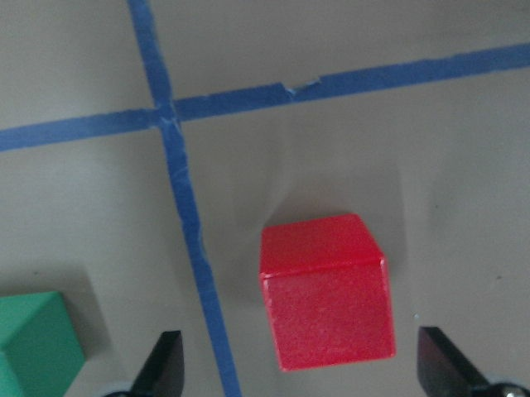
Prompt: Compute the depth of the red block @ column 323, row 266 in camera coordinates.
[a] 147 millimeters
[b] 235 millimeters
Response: a

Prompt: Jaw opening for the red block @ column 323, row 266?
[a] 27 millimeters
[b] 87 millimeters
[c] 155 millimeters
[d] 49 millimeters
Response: d

